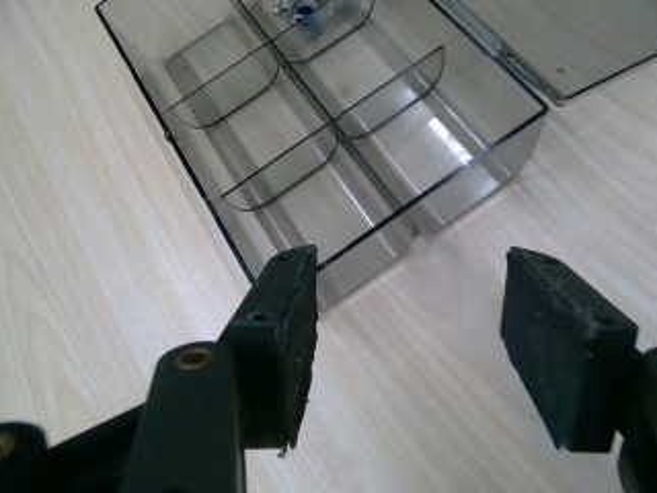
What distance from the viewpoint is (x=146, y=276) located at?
22.7 centimetres

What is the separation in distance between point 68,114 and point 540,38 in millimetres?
266

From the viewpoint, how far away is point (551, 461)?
159mm

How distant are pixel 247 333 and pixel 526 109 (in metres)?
0.185

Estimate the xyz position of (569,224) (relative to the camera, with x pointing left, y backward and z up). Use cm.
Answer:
(-10.3, -18.2, 0.9)

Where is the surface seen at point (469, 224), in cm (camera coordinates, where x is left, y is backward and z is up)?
(-6.3, -19.3, 1.0)

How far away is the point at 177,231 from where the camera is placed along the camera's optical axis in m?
0.230

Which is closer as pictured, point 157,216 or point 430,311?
point 430,311

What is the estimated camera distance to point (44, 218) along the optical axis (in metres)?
0.254

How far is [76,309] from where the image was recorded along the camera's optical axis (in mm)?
231

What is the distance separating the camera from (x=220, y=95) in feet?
0.796

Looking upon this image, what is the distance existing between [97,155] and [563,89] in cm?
24.7

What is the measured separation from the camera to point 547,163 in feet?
0.633

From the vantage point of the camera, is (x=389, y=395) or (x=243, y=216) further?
(x=243, y=216)

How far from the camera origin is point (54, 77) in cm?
28.7

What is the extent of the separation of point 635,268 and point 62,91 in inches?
12.66

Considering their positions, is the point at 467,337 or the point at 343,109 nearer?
the point at 467,337
